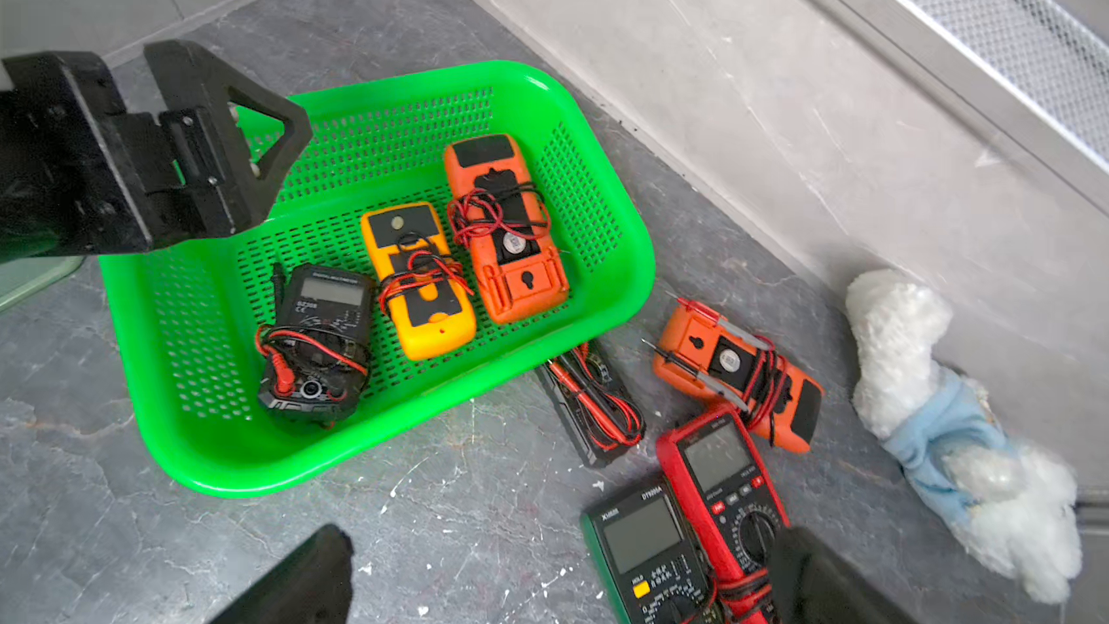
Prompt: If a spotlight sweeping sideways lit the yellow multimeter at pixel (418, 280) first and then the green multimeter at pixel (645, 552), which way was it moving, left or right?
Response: right

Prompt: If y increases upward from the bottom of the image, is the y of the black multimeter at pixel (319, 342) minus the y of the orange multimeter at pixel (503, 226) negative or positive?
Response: negative

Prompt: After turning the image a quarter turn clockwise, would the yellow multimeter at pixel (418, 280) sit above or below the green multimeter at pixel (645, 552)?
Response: above

